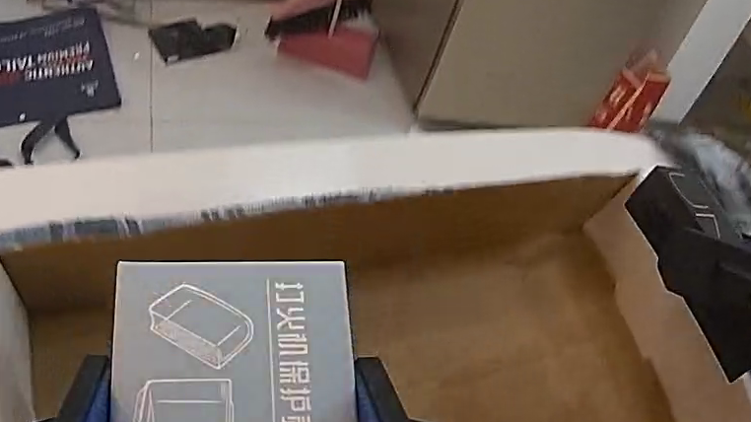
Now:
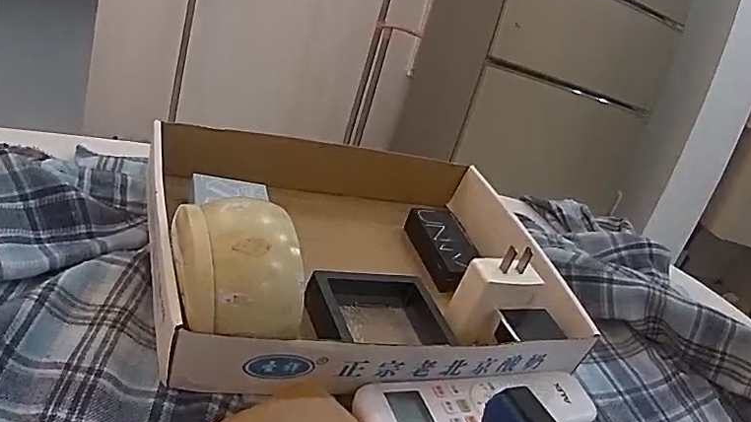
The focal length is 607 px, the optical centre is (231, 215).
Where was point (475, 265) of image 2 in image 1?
out of view
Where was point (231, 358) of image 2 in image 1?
out of view
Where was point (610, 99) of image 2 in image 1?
out of view
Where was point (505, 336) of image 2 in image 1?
out of view
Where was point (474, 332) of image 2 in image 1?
out of view
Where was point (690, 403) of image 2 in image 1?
out of view
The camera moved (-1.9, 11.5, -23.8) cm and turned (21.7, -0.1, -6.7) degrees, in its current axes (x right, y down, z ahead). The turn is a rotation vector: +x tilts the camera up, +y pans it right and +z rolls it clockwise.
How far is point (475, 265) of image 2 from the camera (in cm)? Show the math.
Same point in image 1: out of view, so can't triangulate
Depth ≈ 30.9 cm
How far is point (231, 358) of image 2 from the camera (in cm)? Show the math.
Same point in image 1: out of view, so can't triangulate
Depth ≈ 24.4 cm
